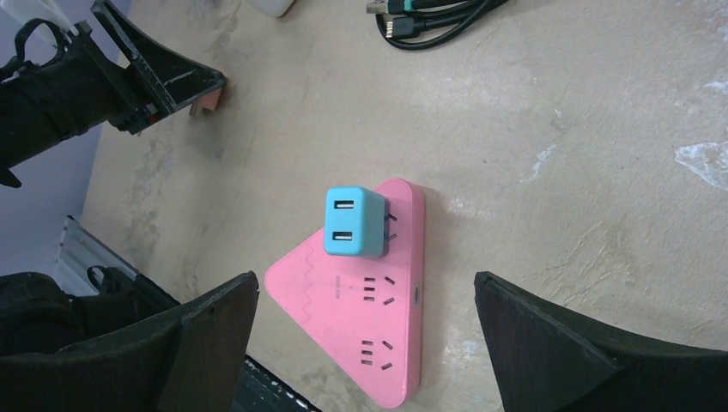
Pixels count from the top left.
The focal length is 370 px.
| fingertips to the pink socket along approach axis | 3.7 cm. |
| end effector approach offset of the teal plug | 5.6 cm. |
